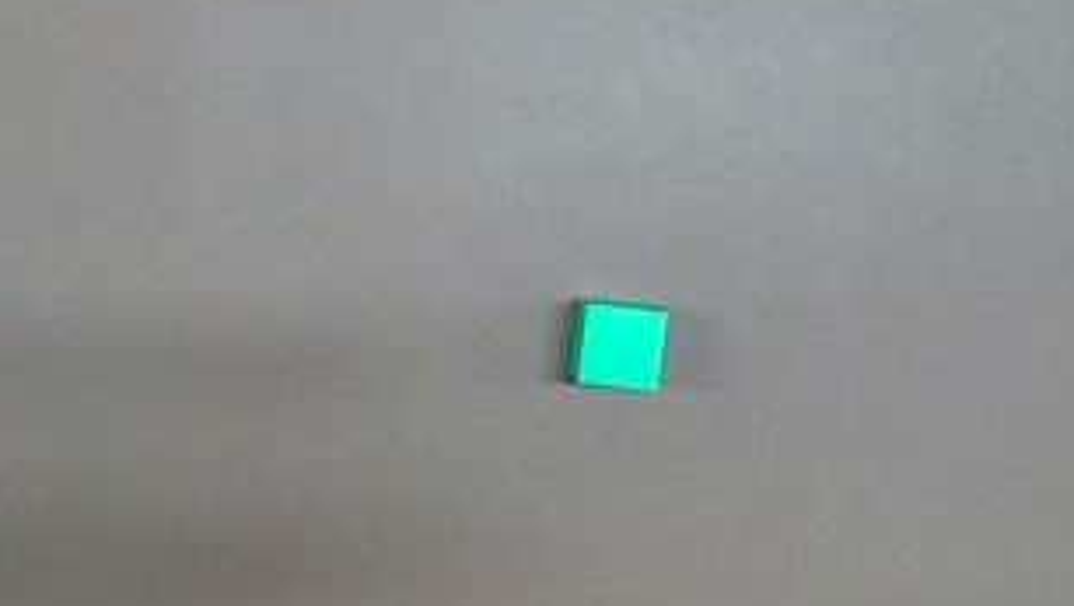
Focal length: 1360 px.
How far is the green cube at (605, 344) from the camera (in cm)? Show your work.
True span ≈ 3.8 cm
Edges: (575, 341), (662, 350)
Span in pixels = √((662 − 575)² + (350 − 341)²) = 87 px
Distance = focal length × true span / span in pixels = 1360 × 3.8 / 87 = 59.4 cm
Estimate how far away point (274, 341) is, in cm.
62.2
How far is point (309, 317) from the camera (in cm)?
62.0
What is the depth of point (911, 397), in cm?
61.9
